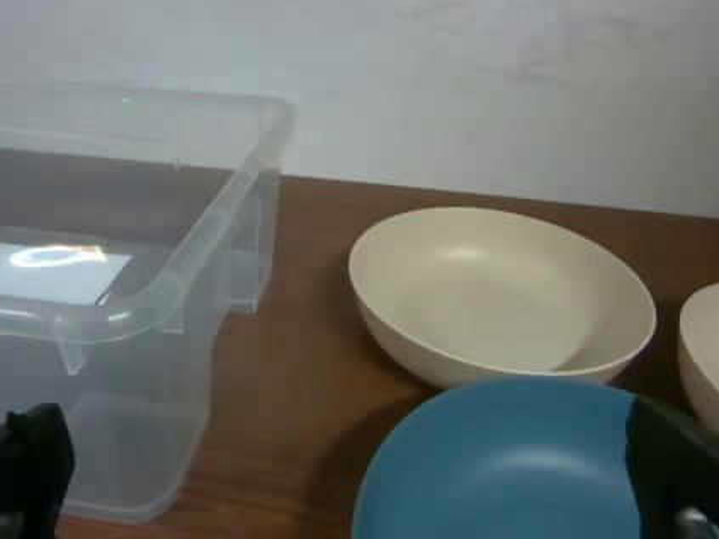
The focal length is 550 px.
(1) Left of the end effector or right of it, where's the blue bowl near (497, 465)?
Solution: right
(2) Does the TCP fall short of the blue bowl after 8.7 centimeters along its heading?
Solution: yes
